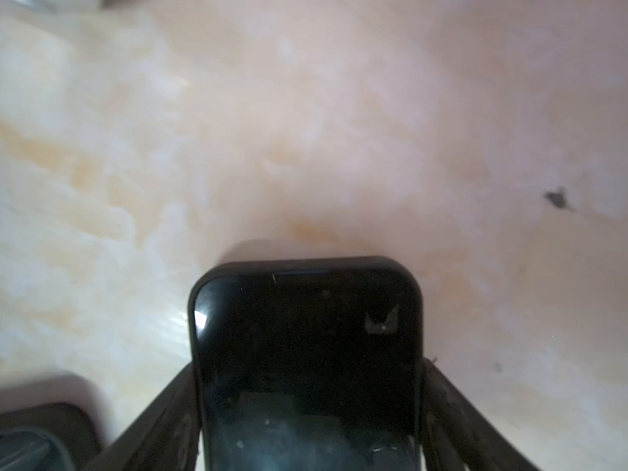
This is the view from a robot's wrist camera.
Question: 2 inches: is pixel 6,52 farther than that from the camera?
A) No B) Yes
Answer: B

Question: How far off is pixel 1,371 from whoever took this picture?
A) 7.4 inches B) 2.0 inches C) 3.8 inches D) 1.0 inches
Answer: C

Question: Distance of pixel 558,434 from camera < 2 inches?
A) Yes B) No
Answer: B

